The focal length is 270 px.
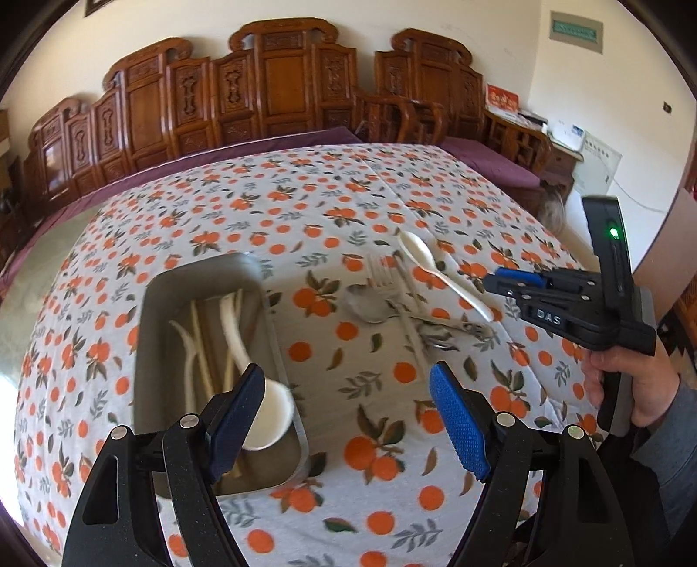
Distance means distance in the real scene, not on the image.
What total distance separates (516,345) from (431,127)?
89.1cm

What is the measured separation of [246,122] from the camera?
999 millimetres

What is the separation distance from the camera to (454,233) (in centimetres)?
38.0

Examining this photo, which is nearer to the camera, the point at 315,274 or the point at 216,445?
the point at 216,445

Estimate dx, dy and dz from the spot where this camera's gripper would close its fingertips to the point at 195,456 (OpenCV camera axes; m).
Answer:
(-0.043, 0.011, -0.074)

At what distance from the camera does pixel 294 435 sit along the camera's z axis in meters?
0.19

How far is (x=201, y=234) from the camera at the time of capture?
13.99 inches

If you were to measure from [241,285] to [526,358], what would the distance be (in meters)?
0.32

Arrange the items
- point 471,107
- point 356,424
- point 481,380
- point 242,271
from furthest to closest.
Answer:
point 471,107 → point 242,271 → point 481,380 → point 356,424

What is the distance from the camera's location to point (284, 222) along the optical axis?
1.234ft

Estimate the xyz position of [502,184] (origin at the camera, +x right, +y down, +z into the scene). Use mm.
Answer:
(637, -461, 901)

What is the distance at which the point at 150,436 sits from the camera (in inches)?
2.49

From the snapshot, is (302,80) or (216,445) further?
(302,80)

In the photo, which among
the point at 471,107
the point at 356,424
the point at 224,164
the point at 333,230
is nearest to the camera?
the point at 356,424

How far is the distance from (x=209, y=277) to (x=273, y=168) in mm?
371

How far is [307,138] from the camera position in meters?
1.02

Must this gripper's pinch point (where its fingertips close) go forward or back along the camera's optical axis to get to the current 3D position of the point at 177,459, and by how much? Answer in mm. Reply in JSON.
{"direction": "back", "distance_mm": 78}

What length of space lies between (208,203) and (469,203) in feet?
1.61

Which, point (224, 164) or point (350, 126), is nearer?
point (224, 164)

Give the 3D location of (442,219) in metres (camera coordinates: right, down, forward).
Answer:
(0.153, -0.125, 0.404)

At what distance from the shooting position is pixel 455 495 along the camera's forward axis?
15.5 cm

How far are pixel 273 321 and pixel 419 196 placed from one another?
0.35 m

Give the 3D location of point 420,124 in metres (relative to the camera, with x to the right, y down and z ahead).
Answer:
(0.274, -0.653, 0.842)

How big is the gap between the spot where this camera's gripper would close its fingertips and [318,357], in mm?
111

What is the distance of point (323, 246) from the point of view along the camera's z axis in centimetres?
34.0

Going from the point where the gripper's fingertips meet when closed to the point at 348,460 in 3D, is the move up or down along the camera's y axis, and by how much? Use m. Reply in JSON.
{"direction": "down", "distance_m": 0.090}

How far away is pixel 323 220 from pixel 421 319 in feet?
0.69
